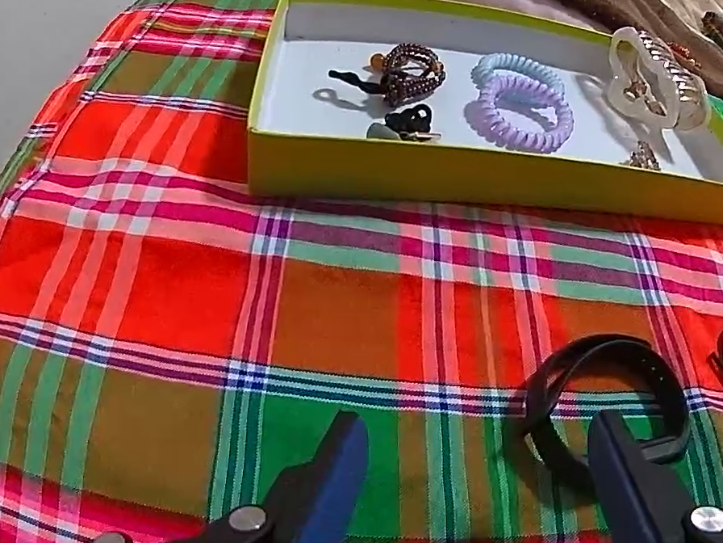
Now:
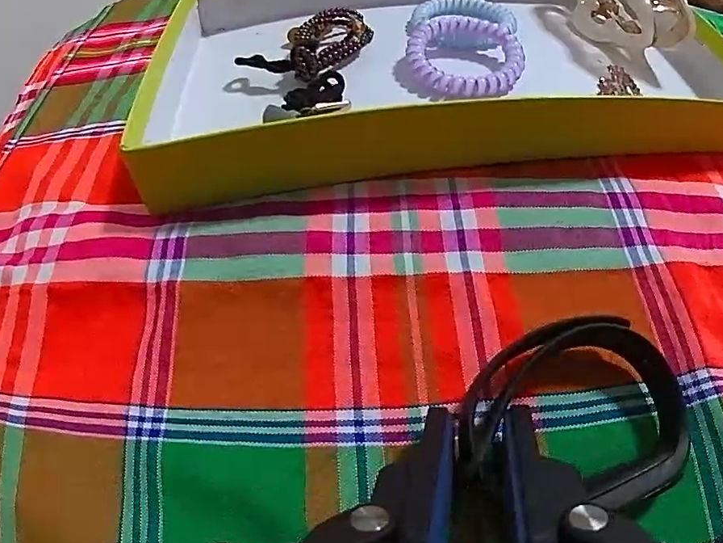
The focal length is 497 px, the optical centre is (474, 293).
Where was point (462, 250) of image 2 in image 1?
[524, 272]
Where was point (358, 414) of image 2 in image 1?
[442, 389]
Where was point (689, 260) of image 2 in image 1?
[688, 306]
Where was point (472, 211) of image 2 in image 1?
[531, 243]
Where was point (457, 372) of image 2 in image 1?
[519, 365]
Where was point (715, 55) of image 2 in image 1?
[721, 142]
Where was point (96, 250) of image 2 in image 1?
[197, 214]
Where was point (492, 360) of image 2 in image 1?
[545, 361]
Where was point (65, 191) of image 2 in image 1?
[156, 154]
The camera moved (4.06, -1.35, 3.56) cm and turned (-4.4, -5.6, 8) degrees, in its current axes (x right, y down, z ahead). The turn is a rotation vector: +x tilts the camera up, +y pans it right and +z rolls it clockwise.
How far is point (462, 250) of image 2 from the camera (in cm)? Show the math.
In image 1: (524, 272)
Lens distortion: small
Corrected for the turn = (524, 272) rotated by (4.4, 5.6, -8) degrees = (568, 223)
Shift in x = 568 − 462 = 106 px
Pixels from centre = 568 − 474 = 94 px
Depth = (focal length × move right − pixels from centre × move ahead) ÷ shift = (497 × 4.06 − 94 × 3.56) ÷ 106 = (2017.82 − 334.64) ÷ 106 = 1683.18 ÷ 106 = 15.9 cm
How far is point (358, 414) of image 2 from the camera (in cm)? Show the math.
In image 1: (442, 389)
Lens distortion: small
Corrected for the turn = (442, 389) rotated by (4.4, 5.6, -8) degrees = (501, 350)
Shift in x = 501 − 358 = 143 px
Pixels from centre = 501 − 474 = 27 px
Depth = (focal length × move right − pixels from centre × move ahead) ÷ shift = (497 × 4.06 − 27 × 3.56) ÷ 143 = (2017.82 − 96.12) ÷ 143 = 1921.7 ÷ 143 = 13.4 cm
